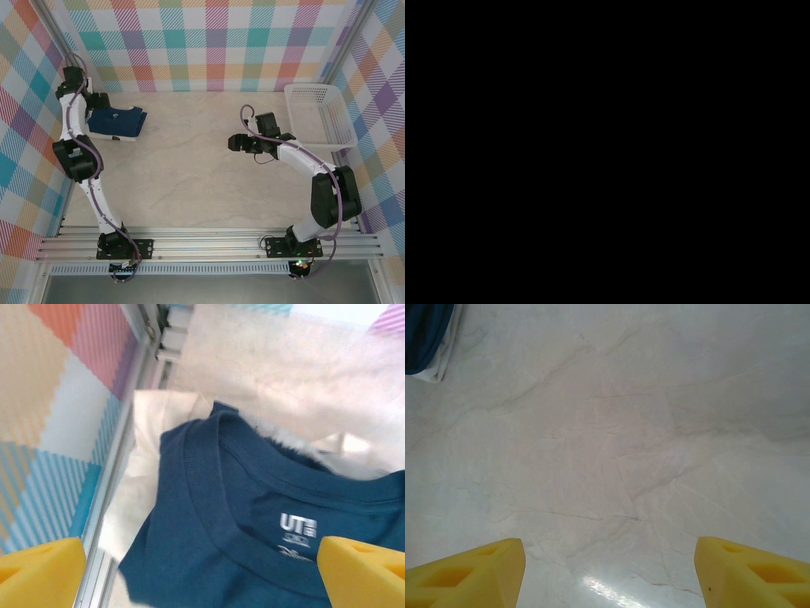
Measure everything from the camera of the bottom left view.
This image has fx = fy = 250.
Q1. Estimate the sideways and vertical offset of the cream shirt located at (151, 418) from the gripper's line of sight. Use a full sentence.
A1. Centering the claw on the cream shirt located at (151, 418) means moving it 0.041 meters left and 0.009 meters up.

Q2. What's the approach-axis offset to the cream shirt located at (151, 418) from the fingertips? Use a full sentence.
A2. Counting only the direction the gripper points, the cream shirt located at (151, 418) is ahead of the jaw tips by 0.138 meters.

